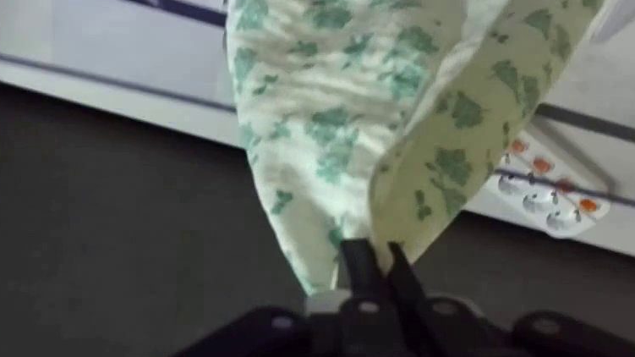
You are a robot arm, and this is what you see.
Query: Estimate the camera's range to point (314,342).
Result: It's 12.2 cm away.
Query: Going by depth from the camera, is point (601,271) the nearer one relative to point (151,219)? (yes/no)
Result: No
Query: How distant is point (188,294) from point (5,348)?
Result: My estimate is 18.0 cm.
Query: Say whether point (29,142) is located less than 100 cm from the camera that shot this. (yes/no)
Result: Yes
Query: Is it point (376,304) or point (5,348) that's closer to the camera?
Result: That's point (376,304).
Query: Find the distance between point (188,294) and the camera.
Result: I'd say 62.9 cm.
Query: What distance separates point (601,271) from point (314,342)?
Result: I get 78.2 cm.
